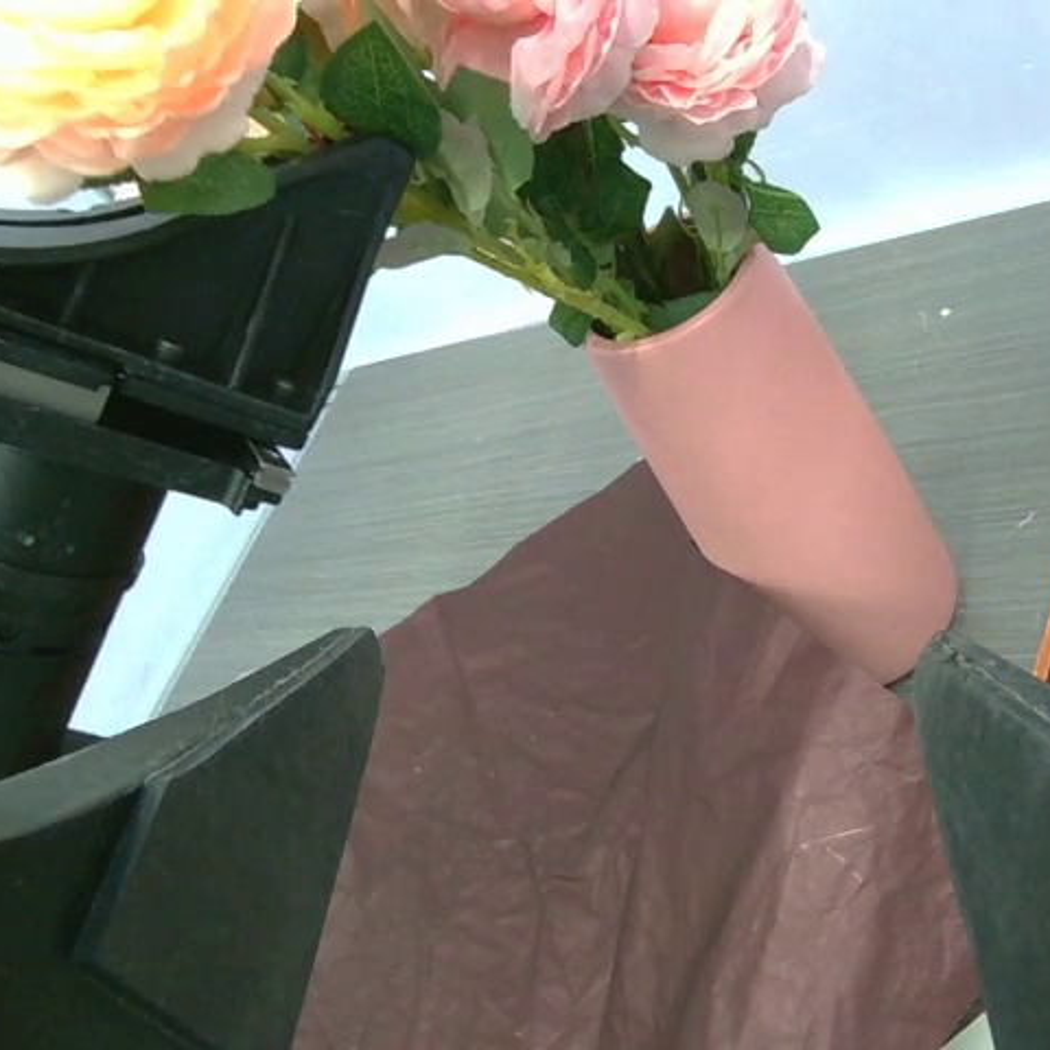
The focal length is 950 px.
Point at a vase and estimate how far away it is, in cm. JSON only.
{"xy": [762, 442], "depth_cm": 40.8}
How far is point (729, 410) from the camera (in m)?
0.39
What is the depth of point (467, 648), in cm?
72.9
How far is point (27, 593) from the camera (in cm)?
23.3
